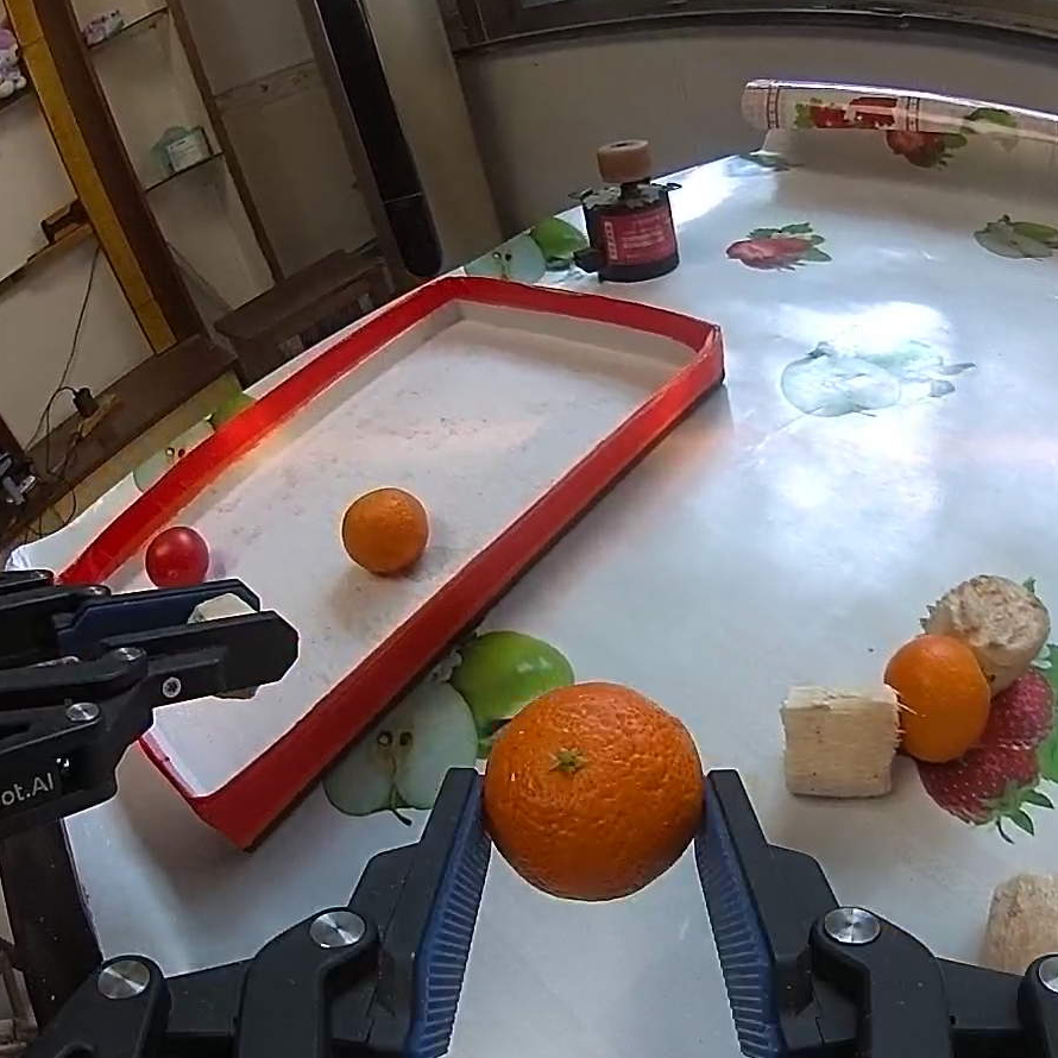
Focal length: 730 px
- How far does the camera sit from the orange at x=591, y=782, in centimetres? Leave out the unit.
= 10.4
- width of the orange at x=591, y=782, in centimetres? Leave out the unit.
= 3.4
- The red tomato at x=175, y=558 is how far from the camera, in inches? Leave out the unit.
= 11.5
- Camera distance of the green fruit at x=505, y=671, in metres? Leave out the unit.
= 0.249
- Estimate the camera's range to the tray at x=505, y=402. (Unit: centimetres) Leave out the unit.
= 35.9
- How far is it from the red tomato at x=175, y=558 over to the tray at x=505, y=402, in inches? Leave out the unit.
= 7.0
